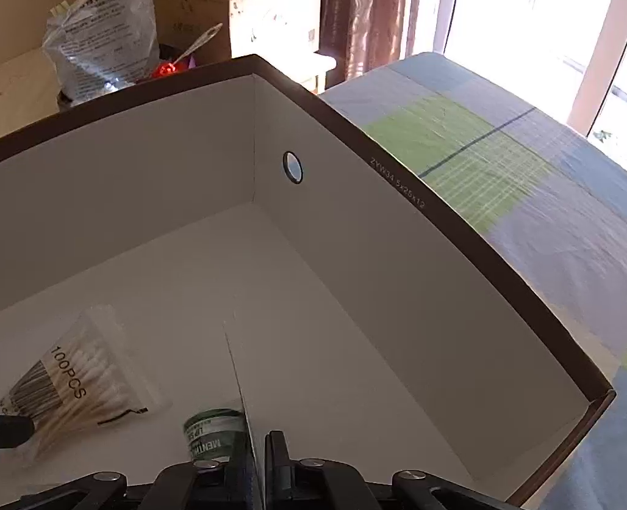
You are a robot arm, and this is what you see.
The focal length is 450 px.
- Can you tell how far pixel column 25, row 250 is from the camera?
a: 0.366 meters
b: 0.236 meters
- b
- When you look at this picture and think about how far things are from the camera, which would you say is nearer, pixel column 248, row 151 or pixel column 288, row 33?
a: pixel column 248, row 151
b: pixel column 288, row 33
- a
- How far is pixel column 250, row 408 from where the picture was taken?
a: 0.051 meters
b: 0.108 meters
c: 0.024 meters
d: 0.230 meters
- d
- Determine whether pixel column 8, row 3 or pixel column 448, row 83 is closer to the camera.
a: pixel column 8, row 3
b: pixel column 448, row 83
- b
- What's the distance from my viewpoint to pixel column 216, row 366?
a: 0.908 meters
b: 0.127 meters
c: 0.244 meters
d: 0.471 meters
- c
